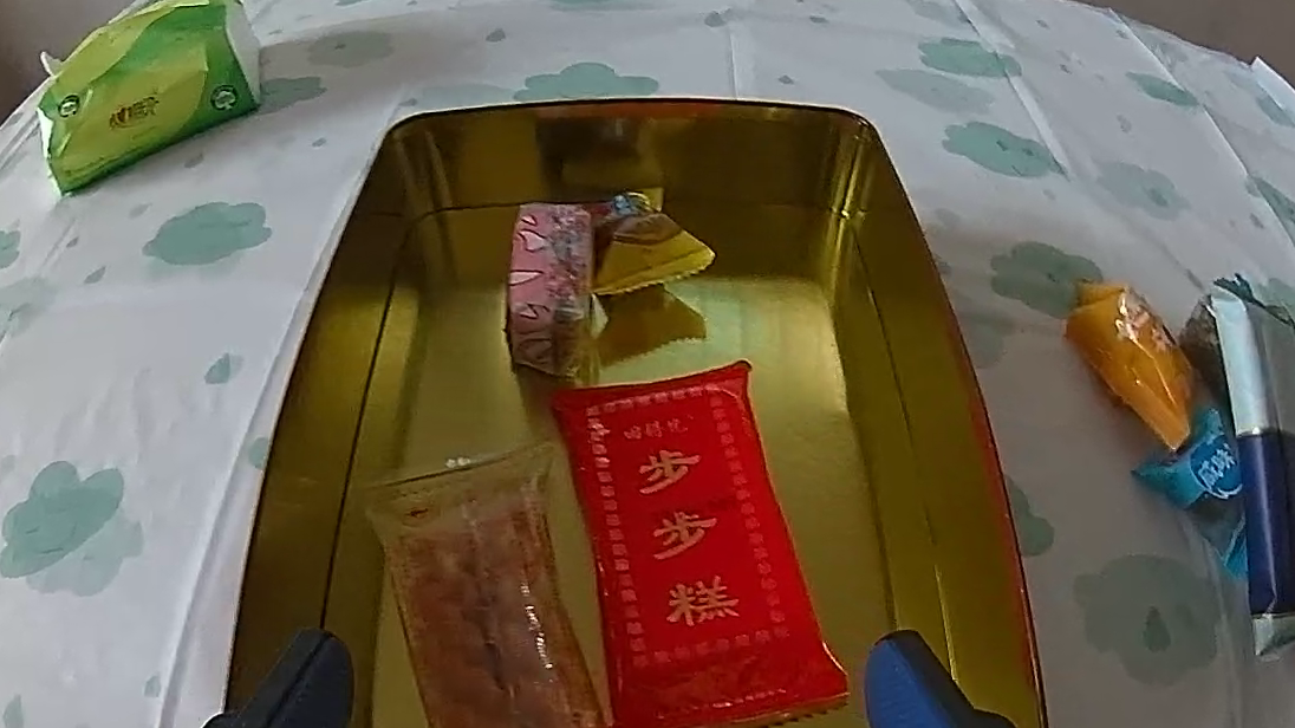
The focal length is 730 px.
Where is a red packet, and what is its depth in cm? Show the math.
Position in the image: (709, 628)
Edge pixels: (597, 570), (789, 537)
Size in the image = √((789 − 597)² + (570 − 537)²) = 195 px
Actual size ≈ 5.1 cm
Depth = focal length × actual size / size in the image = 730 × 5.1 / 195 = 19.1 cm
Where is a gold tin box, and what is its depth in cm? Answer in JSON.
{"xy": [821, 286], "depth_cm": 25.5}
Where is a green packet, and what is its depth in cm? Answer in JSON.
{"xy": [164, 72], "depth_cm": 30.2}
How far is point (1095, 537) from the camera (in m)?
0.198
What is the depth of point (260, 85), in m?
0.357
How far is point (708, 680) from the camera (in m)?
0.172
